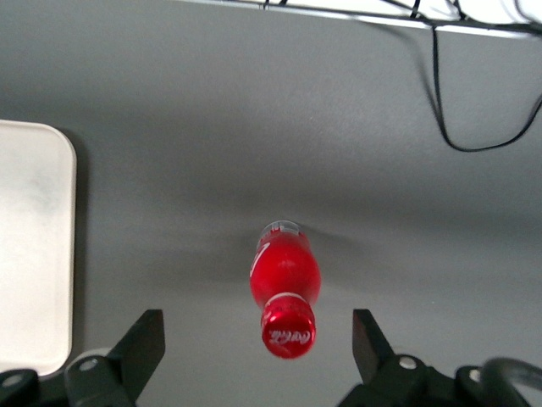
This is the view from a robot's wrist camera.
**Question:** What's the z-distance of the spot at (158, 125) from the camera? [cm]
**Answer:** ~32.7 cm

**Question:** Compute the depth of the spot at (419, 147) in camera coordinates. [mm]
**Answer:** ~330 mm

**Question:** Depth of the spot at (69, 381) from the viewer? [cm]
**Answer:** ~9.0 cm

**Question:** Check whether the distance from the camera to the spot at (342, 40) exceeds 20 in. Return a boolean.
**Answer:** False

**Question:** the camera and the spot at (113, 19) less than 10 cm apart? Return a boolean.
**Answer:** False

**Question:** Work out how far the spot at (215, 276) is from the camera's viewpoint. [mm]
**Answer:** ~344 mm

